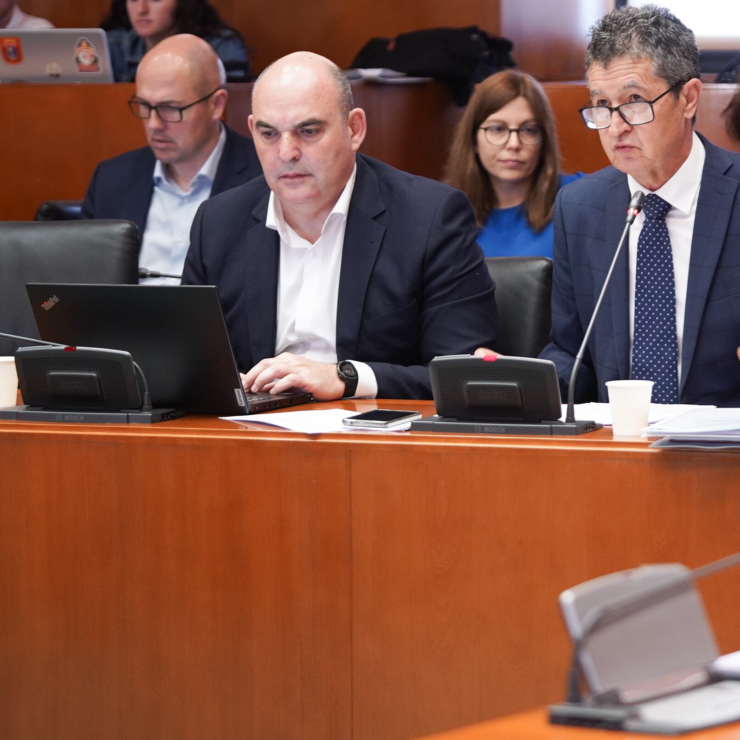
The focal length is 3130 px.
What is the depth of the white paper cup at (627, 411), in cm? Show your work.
Opposite edges: (629, 379), (629, 436)
Real span across the line of sight ≈ 7.7 cm
Span in the image = 436 − 379 = 57 px
Distance = focal length × real span ÷ span in the image = 3130 × 7.7 ÷ 57 = 422.8 cm
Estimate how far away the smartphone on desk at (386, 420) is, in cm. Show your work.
Opposite edges: (344, 418), (418, 417)
Real span across the line of sight ≈ 10.9 cm
Span in the image = √((418 − 344)² + (418 − 417)²) = 74 px
Distance = focal length × real span ÷ span in the image = 3130 × 10.9 ÷ 74 = 461.0 cm
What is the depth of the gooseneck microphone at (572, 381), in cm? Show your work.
Opposite edges: (636, 192), (565, 421)
Real span across the line of sight ≈ 34.3 cm
Span in the image = √((636 − 565)² + (421 − 192)²) = 240 px
Distance = focal length × real span ÷ span in the image = 3130 × 34.3 ÷ 240 = 447.3 cm
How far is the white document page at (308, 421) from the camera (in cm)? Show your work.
Opposite edges: (221, 418), (418, 418)
Real span across the line of sight ≈ 29.0 cm
Span in the image = 418 − 221 = 197 px
Distance = focal length × real span ÷ span in the image = 3130 × 29.0 ÷ 197 = 460.8 cm
